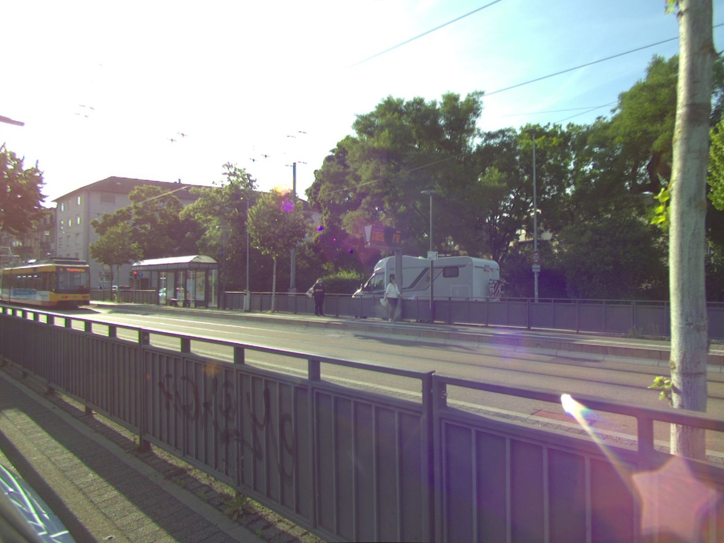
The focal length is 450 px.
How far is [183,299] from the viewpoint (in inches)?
1151

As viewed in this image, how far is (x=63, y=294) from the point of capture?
97.7 ft

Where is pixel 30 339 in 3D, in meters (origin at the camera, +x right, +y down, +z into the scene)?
(-4.44, 0.88, 6.25)

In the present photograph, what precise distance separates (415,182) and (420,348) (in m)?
13.0

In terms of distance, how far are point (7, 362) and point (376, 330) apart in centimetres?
900

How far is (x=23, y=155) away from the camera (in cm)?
1392

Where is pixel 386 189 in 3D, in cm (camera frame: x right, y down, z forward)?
(140, -452, 2564)

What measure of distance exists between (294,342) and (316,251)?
30.0m

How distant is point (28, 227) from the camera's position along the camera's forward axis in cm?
1464

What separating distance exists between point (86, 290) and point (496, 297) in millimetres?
28095

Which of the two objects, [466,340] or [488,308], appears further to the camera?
[488,308]

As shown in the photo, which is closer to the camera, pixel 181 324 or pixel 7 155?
pixel 7 155

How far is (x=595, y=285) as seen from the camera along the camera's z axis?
1917 centimetres

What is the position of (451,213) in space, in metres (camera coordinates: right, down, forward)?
(4.83, -3.03, 23.96)

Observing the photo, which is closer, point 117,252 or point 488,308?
point 488,308

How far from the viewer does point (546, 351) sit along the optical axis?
33.6 ft

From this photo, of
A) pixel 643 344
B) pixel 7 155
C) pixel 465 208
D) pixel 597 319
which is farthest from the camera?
pixel 465 208

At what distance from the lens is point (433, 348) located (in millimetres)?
11758

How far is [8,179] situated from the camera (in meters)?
13.6

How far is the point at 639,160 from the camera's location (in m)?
17.5

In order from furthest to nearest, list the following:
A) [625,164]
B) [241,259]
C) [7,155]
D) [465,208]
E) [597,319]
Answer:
[241,259] → [465,208] → [625,164] → [7,155] → [597,319]

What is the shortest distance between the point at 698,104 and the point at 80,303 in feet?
116

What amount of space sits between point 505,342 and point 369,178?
15.6 metres
